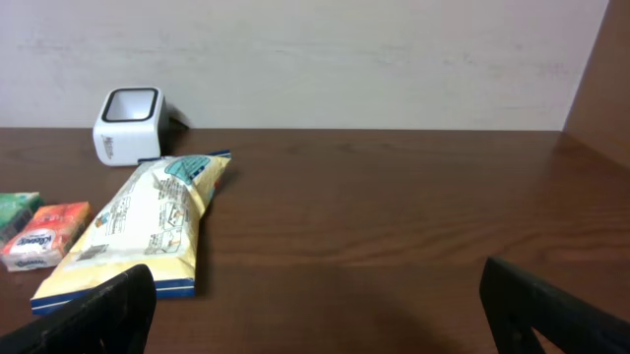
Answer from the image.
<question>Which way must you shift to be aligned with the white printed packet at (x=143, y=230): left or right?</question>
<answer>left</answer>
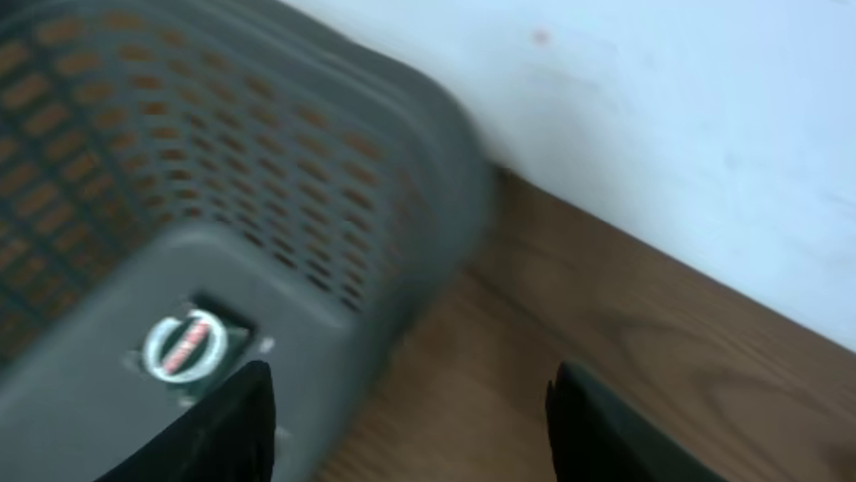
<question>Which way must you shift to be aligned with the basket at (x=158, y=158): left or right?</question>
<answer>left</answer>
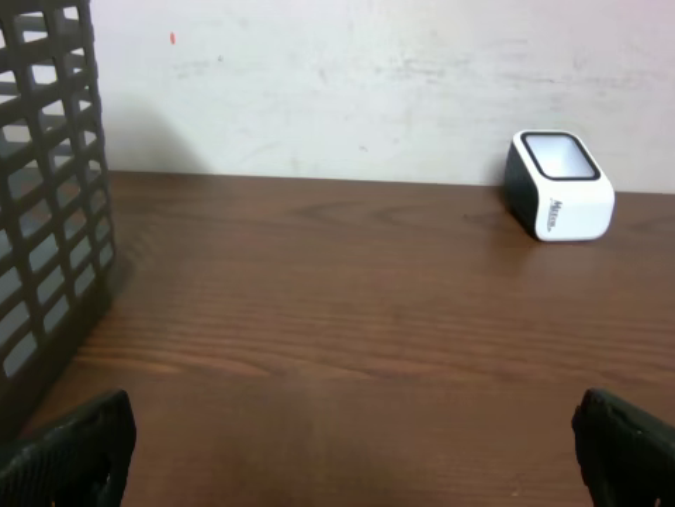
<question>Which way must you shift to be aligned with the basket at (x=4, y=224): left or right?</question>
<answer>left</answer>
